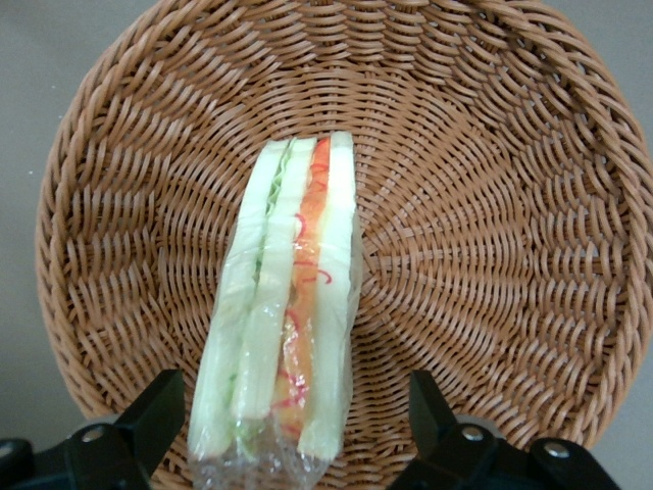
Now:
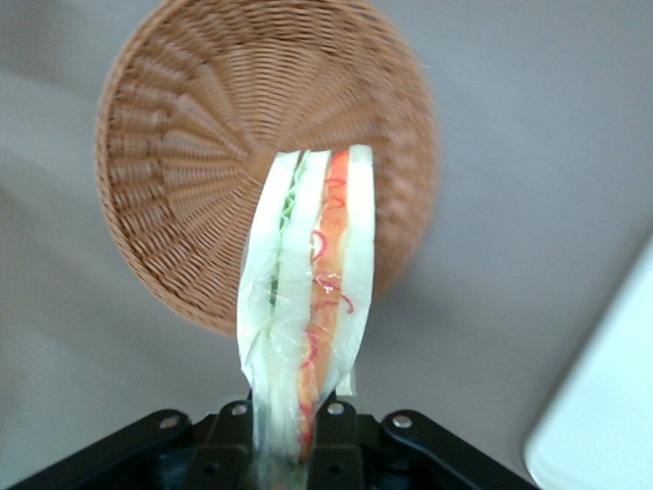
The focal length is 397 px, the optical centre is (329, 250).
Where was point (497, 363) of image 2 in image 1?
out of view
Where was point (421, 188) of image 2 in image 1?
[608, 390]
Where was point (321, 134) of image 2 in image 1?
[442, 239]
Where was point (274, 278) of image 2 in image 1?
moved
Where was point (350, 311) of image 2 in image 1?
moved
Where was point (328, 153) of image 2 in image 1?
moved
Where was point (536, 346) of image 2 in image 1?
out of view
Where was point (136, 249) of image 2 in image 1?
[84, 347]
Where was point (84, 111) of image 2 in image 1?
[36, 68]
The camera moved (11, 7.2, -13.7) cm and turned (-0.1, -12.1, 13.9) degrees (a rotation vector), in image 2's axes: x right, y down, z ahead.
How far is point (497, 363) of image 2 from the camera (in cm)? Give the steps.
Same point in image 1: out of view, so can't triangulate
Estimated depth ≈ 35.0 cm
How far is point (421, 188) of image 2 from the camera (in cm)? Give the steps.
Same point in image 1: (608, 390)
Lens distortion: small
With the camera's turn undone = (608, 390) rotated by (0.1, 12.1, -13.9) degrees = (791, 321)
Shift in x = 791 − 421 = 370 px
Pixels from centre = 791 − 329 = 462 px
Depth = (focal length × move right − pixels from centre × move ahead) / shift = (397 × 11 − 462 × (-13.7)) / 370 = (4367 − (-6329.4)) / 370 = 10696.4 / 370 = 28.9 cm
